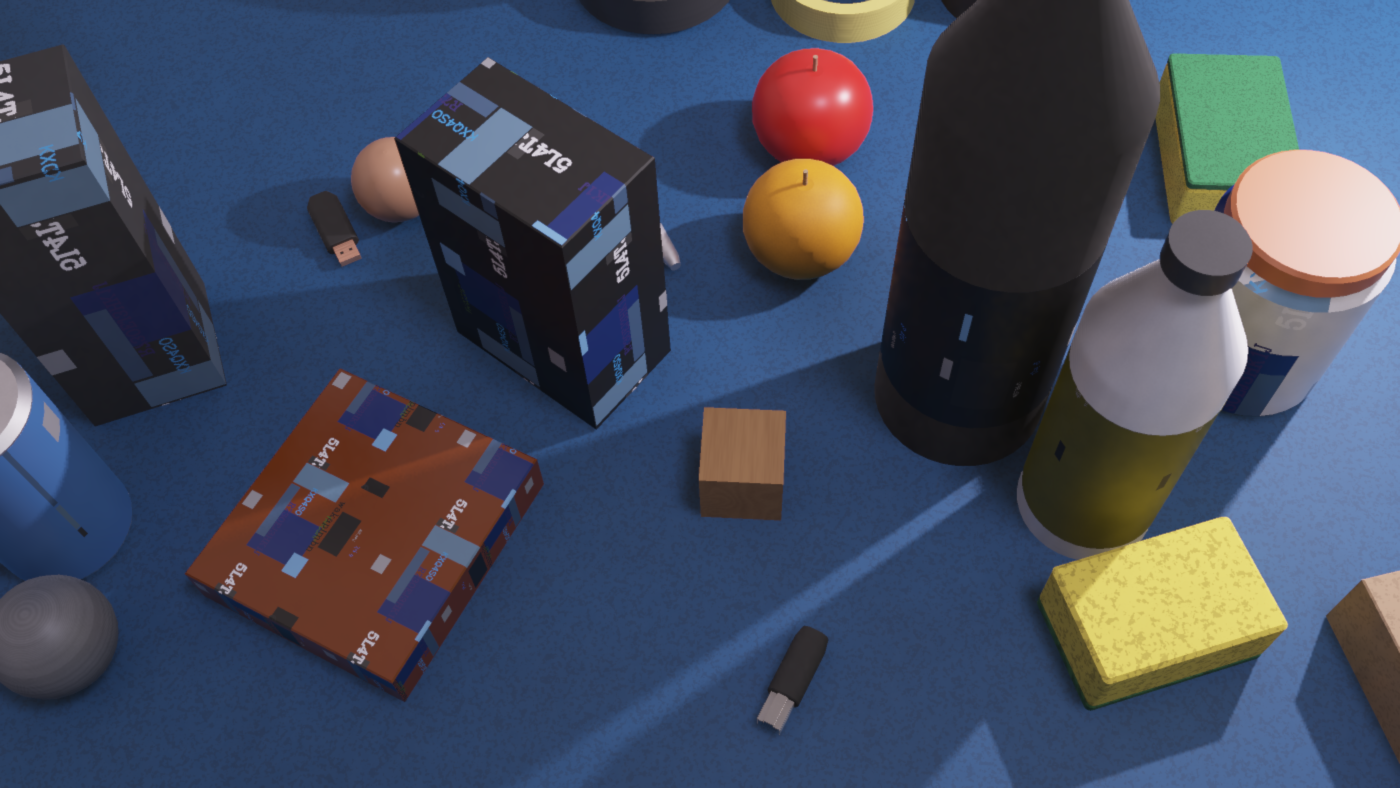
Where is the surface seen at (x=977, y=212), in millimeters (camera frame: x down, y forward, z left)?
(-70, 527, -107)

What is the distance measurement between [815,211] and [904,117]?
142mm

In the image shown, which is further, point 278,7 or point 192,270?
point 278,7

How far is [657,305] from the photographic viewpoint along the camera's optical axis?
0.687m

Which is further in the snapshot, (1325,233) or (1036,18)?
(1325,233)

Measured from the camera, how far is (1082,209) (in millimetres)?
519

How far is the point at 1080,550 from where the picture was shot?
65.8cm

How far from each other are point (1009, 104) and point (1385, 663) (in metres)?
0.319

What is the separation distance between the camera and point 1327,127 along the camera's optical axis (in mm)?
802

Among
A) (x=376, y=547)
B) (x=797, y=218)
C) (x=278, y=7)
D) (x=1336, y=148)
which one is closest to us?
(x=376, y=547)

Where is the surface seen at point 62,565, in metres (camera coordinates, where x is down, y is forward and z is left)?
(0.082, 0.655, 0.307)

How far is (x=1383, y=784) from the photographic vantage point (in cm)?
60.9

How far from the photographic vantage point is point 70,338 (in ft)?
2.158

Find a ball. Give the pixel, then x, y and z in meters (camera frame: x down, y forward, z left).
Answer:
[383,182], at (-0.116, 0.746, 0.173)

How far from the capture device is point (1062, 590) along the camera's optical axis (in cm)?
61.7

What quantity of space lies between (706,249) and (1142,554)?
0.291 m

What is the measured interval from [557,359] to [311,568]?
154 mm

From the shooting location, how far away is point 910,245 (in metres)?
0.584
